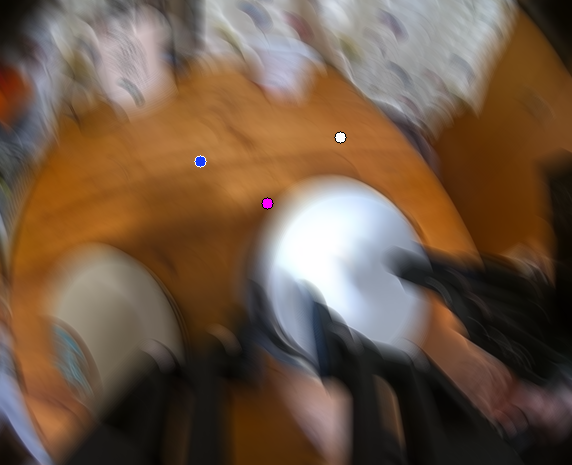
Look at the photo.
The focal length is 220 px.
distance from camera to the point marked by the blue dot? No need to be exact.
25 cm.

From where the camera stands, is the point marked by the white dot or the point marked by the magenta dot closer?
The point marked by the magenta dot is closest.

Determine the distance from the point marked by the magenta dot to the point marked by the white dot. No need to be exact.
~18 cm

